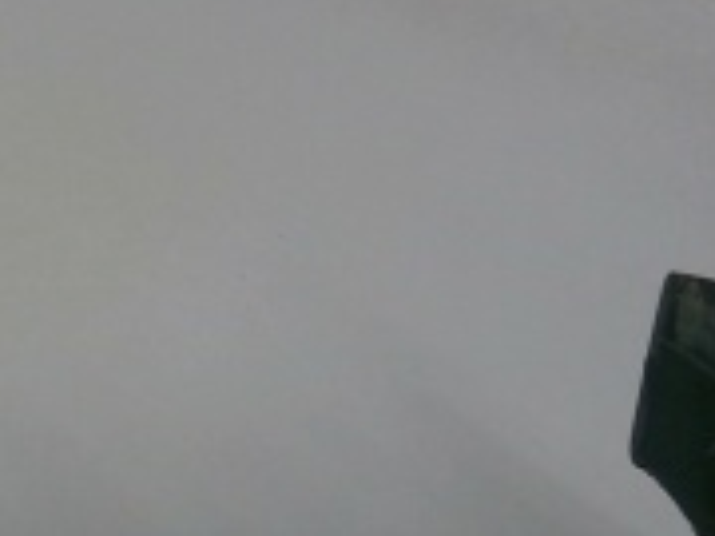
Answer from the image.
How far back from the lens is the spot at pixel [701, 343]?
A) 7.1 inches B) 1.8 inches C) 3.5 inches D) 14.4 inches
C
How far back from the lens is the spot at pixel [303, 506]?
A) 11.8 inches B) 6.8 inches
B
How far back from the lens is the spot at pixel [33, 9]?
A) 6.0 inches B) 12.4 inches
B
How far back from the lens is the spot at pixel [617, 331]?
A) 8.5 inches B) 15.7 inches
A
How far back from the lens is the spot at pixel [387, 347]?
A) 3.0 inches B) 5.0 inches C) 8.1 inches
C
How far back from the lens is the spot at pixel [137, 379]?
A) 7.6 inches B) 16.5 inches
A
